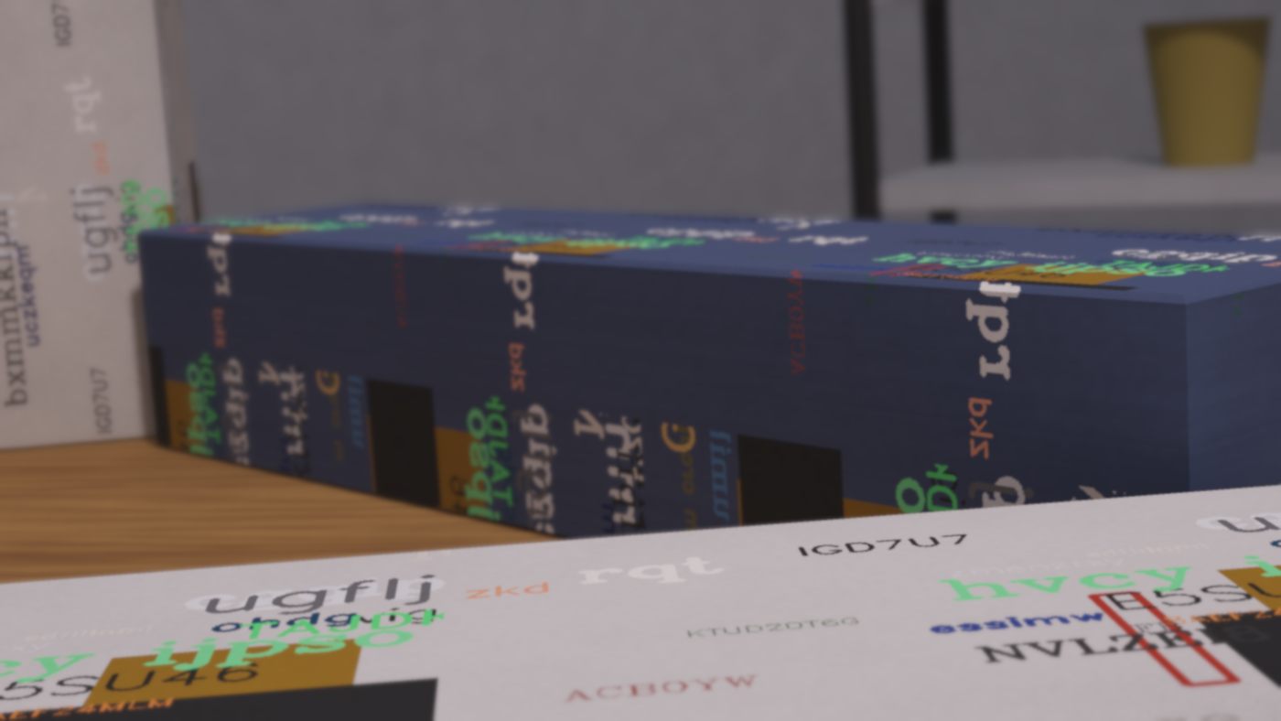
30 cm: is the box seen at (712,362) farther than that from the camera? no
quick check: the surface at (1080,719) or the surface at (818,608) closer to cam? the surface at (1080,719)
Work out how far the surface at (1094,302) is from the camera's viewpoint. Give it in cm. 20.2 cm
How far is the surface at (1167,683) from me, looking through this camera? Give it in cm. 13.7 cm
